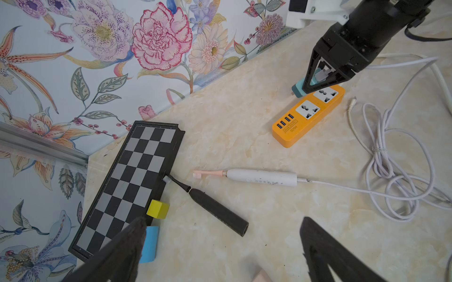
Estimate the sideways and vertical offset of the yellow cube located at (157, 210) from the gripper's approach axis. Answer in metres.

0.137 m to the left and 0.188 m down

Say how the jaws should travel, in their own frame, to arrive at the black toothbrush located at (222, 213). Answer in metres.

0.003 m to the left, 0.164 m down and 0.142 m forward

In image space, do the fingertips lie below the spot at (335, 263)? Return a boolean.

False

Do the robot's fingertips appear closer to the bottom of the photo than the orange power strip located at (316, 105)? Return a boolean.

True

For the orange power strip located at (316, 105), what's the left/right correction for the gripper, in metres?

0.187 m to the right

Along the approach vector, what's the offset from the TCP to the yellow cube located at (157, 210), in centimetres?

16.7 cm

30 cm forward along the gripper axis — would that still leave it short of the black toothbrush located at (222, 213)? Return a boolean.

False

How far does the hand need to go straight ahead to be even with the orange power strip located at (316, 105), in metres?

0.250 m

